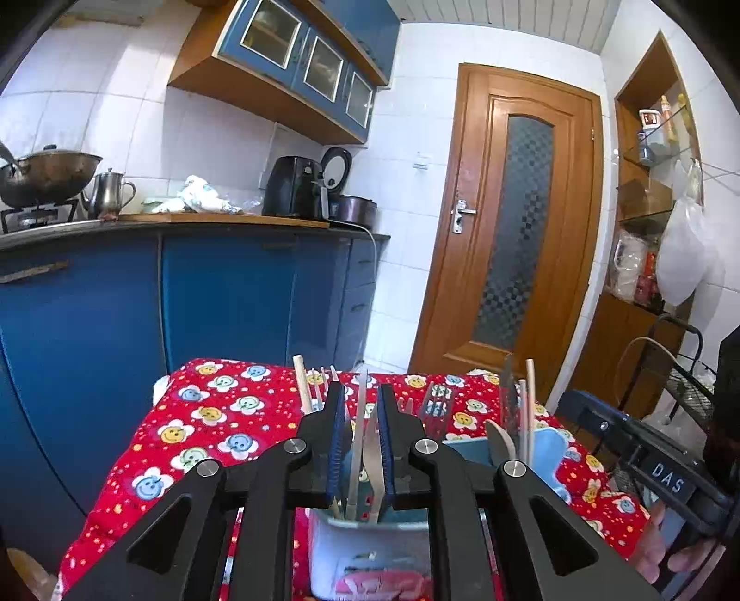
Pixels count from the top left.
[request] Can you estimate how far the red flowered tablecloth at (x=208, y=415) is from the light blue utensil holder at (x=370, y=555)?
[reply] ~24.7 centimetres.
[request] The light blue utensil holder at (x=370, y=555) is how far from the camera?
[reply] ~10.4 centimetres.
[request] closest to cam between the red flowered tablecloth at (x=208, y=415) and the wooden door at (x=513, y=231)?
[reply] The red flowered tablecloth.
[request] Is pixel (x=321, y=391) set back farther from the camera than pixel (x=505, y=115)? Answer yes or no.
[reply] No.
[request] Estimate depth: pixel (x=133, y=264).
[reply] ~40.0 centimetres.
[request] Tell me if pixel (x=561, y=437) is nearer to the camera than 8.6 centimetres. Answer yes or no.
[reply] No.
[request] Looking at this photo, what's the depth of pixel (x=522, y=199)?
[reply] ~119.1 centimetres.
[request] how far between the wooden door at (x=513, y=231) and pixel (x=312, y=150)
[reply] ~119.5 centimetres.
